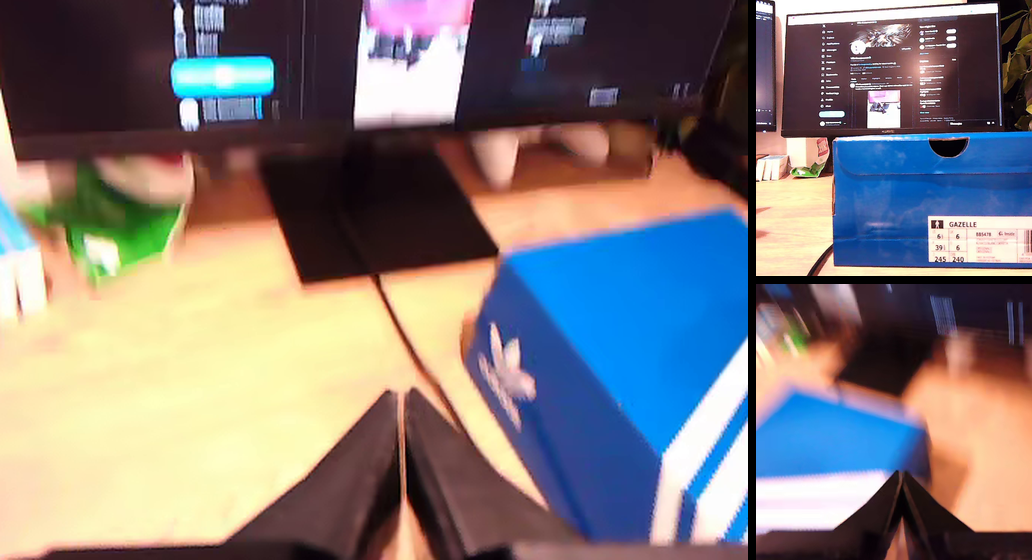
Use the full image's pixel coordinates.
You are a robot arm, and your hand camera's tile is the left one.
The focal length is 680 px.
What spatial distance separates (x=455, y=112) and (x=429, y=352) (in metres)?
0.188

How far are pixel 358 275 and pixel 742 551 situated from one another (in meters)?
0.511

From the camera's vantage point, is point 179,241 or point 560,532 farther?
point 179,241

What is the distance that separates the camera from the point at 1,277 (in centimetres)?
46.5

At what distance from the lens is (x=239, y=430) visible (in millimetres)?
449

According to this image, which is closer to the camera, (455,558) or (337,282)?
(455,558)

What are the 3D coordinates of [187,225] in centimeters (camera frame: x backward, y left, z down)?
(-58.7, 15.9, -4.7)

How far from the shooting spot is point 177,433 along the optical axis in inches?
17.38

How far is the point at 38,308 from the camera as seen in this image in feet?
1.639

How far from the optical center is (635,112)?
591 millimetres

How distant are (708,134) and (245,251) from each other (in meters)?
0.520

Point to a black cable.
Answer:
(402, 334)

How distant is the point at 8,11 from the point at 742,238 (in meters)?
0.487

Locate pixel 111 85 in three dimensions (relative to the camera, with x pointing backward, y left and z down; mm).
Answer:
(-432, 165, -123)

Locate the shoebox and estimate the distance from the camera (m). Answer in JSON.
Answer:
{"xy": [669, 360], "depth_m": 0.383}

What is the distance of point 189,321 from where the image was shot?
1.674 feet

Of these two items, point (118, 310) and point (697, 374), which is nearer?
point (697, 374)

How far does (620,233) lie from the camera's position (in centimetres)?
46.4

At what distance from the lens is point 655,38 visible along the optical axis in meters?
0.549
